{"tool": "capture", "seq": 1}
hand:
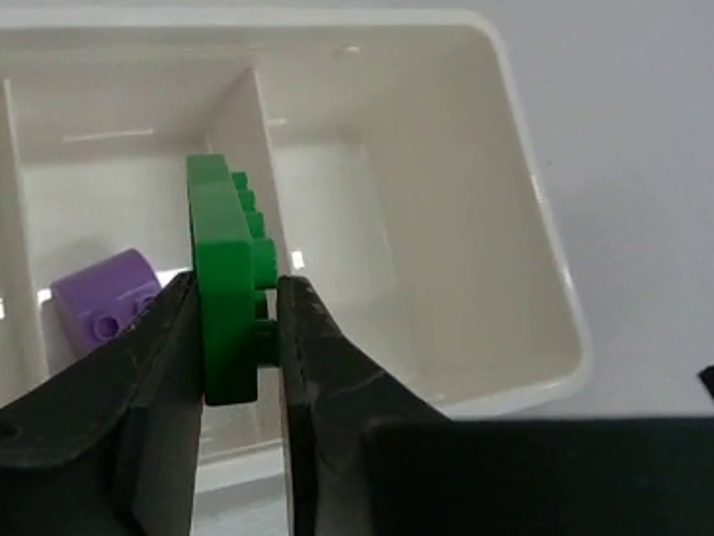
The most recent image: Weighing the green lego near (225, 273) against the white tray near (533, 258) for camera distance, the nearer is the green lego.
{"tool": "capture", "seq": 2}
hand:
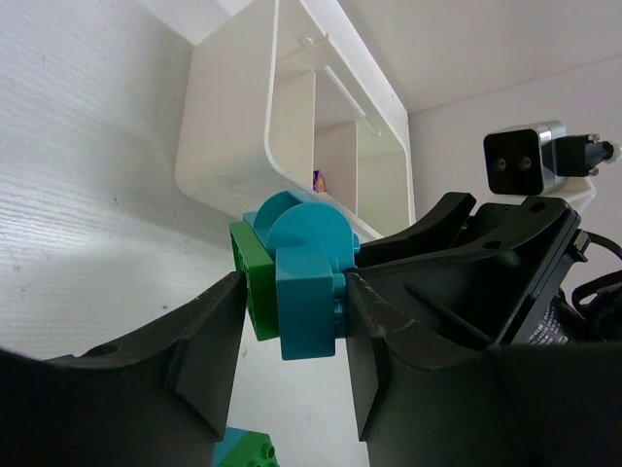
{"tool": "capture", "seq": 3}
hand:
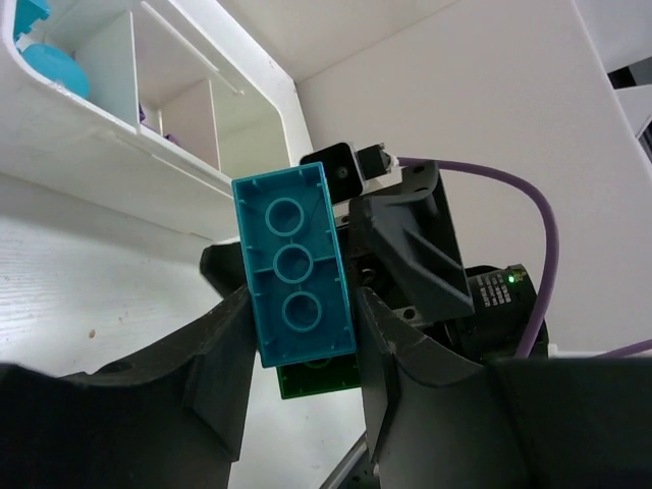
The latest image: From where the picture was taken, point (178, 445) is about 73 millimeters away.
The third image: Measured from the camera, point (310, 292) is 135 millimeters away.
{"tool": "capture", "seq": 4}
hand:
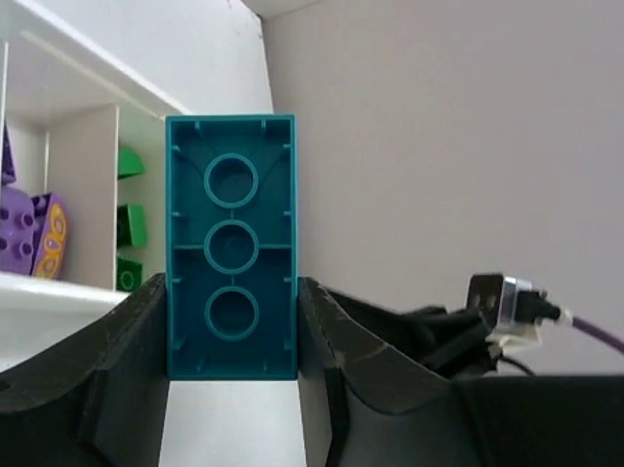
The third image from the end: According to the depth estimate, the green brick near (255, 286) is 139 millimeters from the camera.
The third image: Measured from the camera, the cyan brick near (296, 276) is 138 millimeters away.
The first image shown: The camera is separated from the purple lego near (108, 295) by 252 millimeters.
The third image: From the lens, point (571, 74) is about 706 millimeters away.
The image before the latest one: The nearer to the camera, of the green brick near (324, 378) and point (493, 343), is the green brick near (324, 378).
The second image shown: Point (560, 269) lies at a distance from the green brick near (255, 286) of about 157 millimeters.
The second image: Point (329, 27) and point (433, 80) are 347 millimeters apart.
